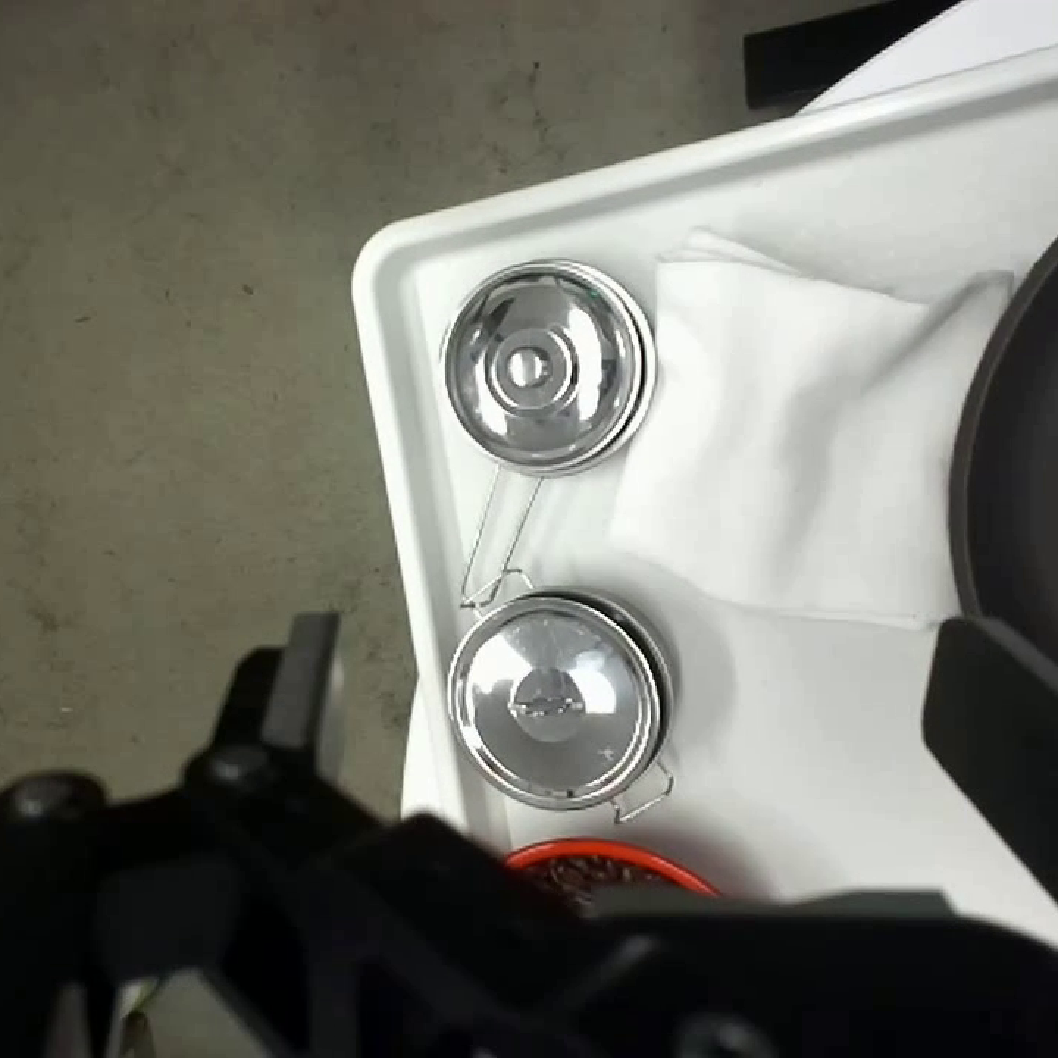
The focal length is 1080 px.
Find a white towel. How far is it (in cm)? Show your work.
Pixel: (782, 501)
Opposite edges: (776, 610), (832, 283)
Size in the image = √((832 - 776)² + (610 - 283)²) = 332 px
True size ≈ 14.6 cm
Depth = focal length × true size / size in the image = 1080 × 14.6 / 332 = 47.5 cm
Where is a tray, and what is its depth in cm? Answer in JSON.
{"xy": [905, 188], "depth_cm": 45.1}
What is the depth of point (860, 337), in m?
0.424
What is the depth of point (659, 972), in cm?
7.9
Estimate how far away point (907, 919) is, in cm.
9.7
